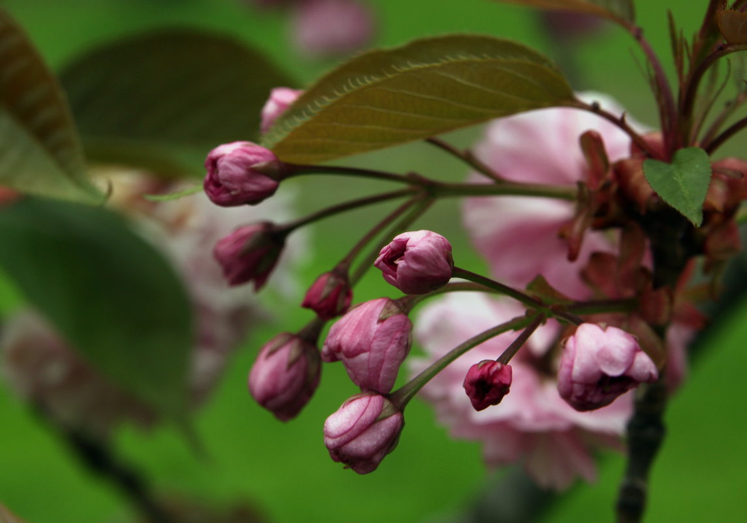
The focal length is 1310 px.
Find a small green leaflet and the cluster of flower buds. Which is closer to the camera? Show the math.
Small green leaflet: at (415, 96), depth: about 22.7 cm
Cluster of flower buds: at (425, 279), depth: about 20.6 cm
Comparison: 20.6 < 22.7
Closer to the camera: cluster of flower buds
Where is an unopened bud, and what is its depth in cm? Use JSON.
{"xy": [370, 343], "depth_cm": 21.2}
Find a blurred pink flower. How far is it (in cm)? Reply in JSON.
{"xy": [527, 402], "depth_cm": 27.7}
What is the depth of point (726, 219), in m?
0.234
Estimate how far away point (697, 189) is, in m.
0.209
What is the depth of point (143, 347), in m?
0.351
